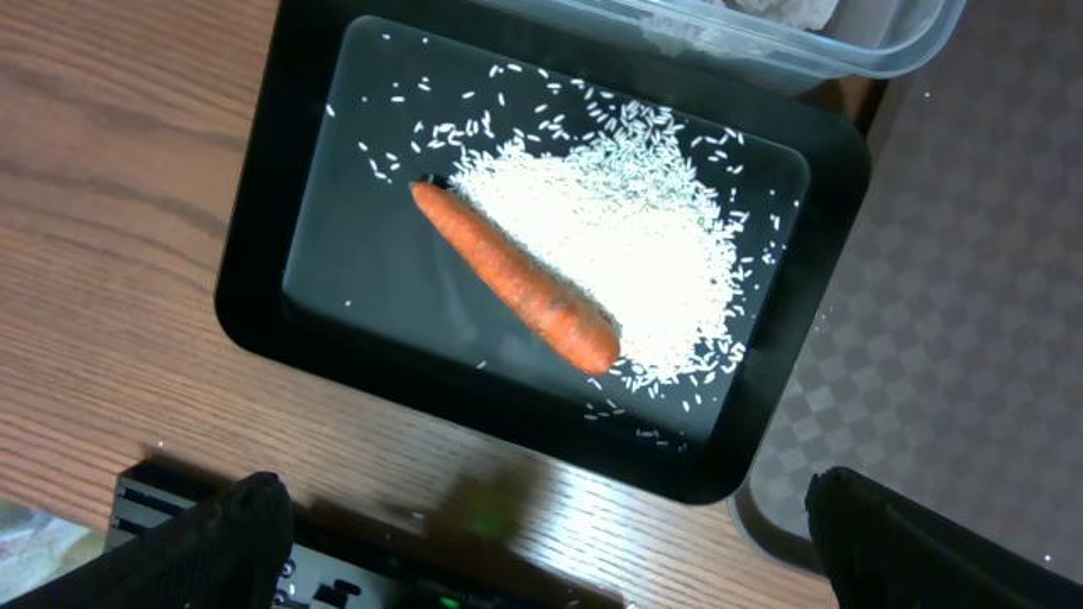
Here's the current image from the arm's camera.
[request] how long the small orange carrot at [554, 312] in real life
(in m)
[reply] 0.131 metres end to end.
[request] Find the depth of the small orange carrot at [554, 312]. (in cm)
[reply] Close to 26.8 centimetres.
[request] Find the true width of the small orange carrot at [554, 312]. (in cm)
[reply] roughly 2.4 centimetres
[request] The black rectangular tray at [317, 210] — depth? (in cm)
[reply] Around 29.6 centimetres.
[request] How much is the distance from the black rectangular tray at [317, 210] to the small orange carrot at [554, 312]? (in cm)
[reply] Around 14.1 centimetres.
